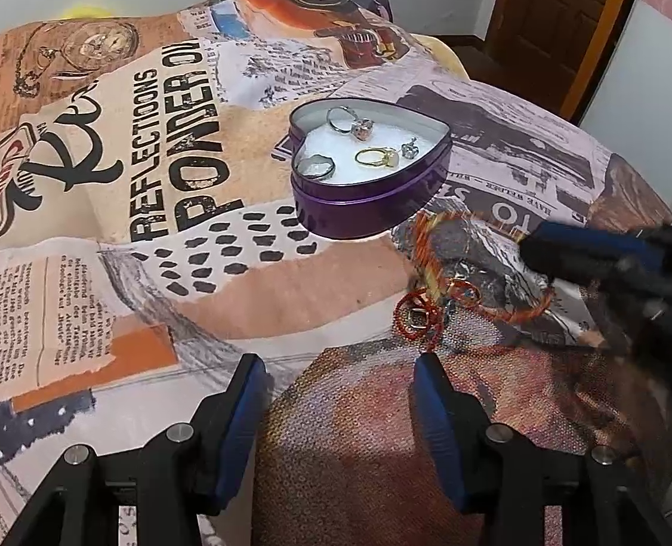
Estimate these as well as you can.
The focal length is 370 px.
> Give me the depth of the surface at <505, 147>. Answer in a sentence.
It's 24.3 cm away.
> in the picture how much farther away the surface at <535, 58> is than the surface at <632, 367>
Answer in a sentence.
The surface at <535, 58> sits 140.6 cm further back.
> Depth reading at the surface at <264, 135>? Answer in a sentence.
I'd say 25.6 cm.
> Camera distance of the surface at <336, 493>? Tell me briefly.
Looks like 10.8 cm.
> Which one is closer up, the surface at <330, 107> or the surface at <227, 452>? Tell me briefly.
the surface at <227, 452>
> Roughly how far is the surface at <227, 452> from the surface at <336, 493> in the actual scene? Answer in a sentence.
I'd say 5.4 cm.
